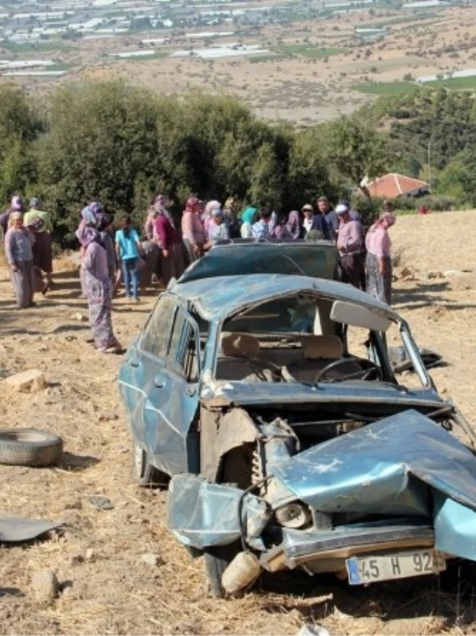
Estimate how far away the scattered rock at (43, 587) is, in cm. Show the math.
Endpoints: (44, 569), (44, 602)
Physical size ~ 18.4 cm
Size in pixels = 602 - 569 = 33 px
Focal length ~ 1220 px
Depth = focal length * physical size / size in pixels = 1220 * 18.4 / 33 = 680.2 cm
